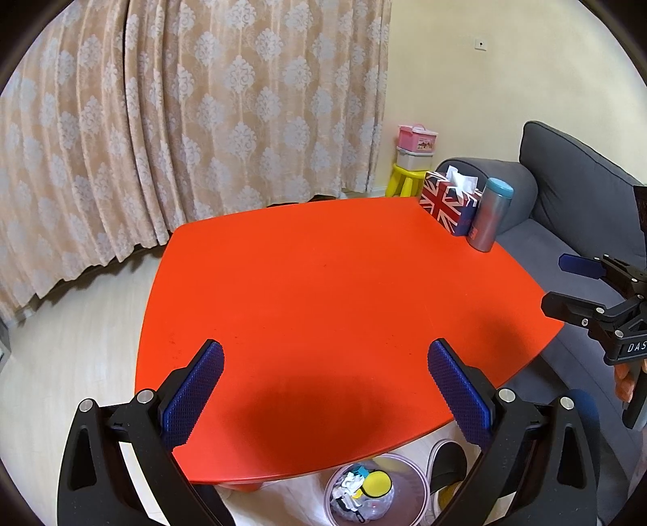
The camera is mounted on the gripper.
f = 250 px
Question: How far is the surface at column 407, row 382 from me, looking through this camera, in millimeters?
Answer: About 263 mm

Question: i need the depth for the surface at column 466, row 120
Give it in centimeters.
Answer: About 118.4 cm

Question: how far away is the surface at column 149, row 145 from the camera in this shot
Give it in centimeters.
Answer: About 75.7 cm

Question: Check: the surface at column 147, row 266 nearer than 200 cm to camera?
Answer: Yes

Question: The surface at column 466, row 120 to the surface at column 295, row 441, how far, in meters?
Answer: About 1.776 m

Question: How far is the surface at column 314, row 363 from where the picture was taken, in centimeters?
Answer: About 28.0 cm

